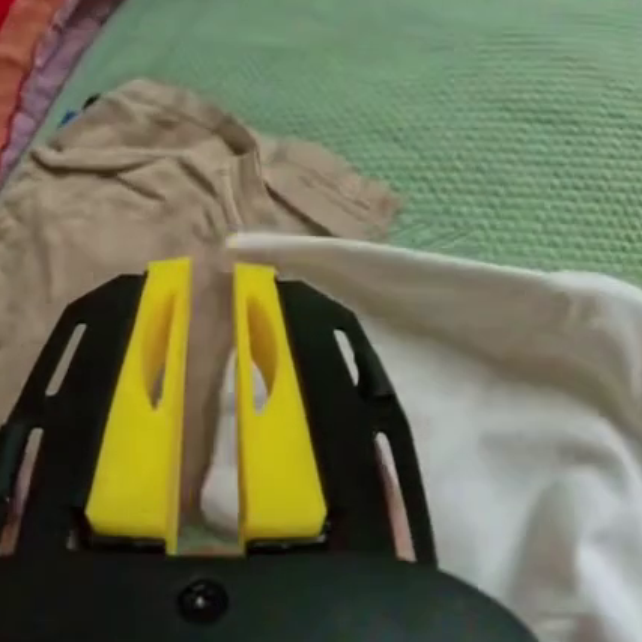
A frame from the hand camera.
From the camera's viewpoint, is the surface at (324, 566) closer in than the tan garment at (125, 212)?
yes
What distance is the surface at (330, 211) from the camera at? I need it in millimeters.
approximately 244 millimeters
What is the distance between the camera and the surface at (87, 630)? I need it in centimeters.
approximately 3.9 centimeters
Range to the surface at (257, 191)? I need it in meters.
approximately 0.242 meters
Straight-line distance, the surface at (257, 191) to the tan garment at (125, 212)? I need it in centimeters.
approximately 9.9 centimeters
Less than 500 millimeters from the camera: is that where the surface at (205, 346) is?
yes
